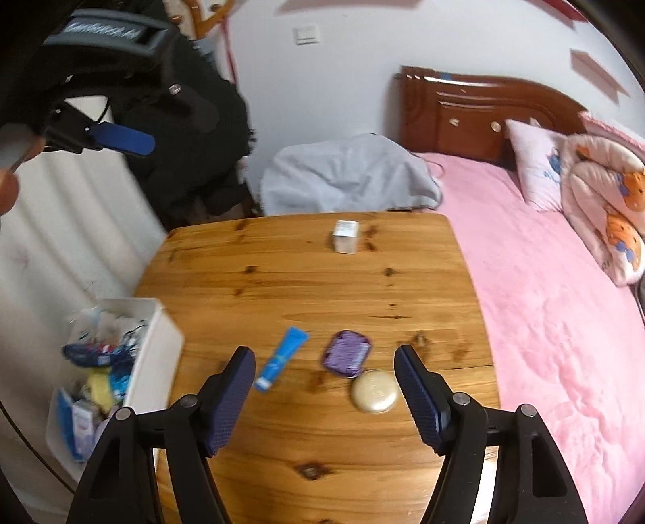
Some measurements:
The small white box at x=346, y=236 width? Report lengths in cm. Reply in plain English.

Edge to edge, the small white box at x=346, y=236 spans 3.9cm.

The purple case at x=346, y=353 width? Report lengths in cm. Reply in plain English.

Edge to edge, the purple case at x=346, y=353 spans 4.8cm.

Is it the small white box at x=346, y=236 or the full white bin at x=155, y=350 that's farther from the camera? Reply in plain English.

Between the small white box at x=346, y=236 and the full white bin at x=155, y=350, the object deeper in the scene is the small white box.

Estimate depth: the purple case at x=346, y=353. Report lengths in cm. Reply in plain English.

The camera is separated from the purple case at x=346, y=353 by 27.3cm.

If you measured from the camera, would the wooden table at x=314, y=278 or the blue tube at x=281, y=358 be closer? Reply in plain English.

For the wooden table at x=314, y=278 versus the blue tube at x=281, y=358, closer to the camera is the blue tube.

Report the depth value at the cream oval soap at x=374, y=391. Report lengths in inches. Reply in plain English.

The camera sees the cream oval soap at x=374, y=391 at a depth of 9.4in.

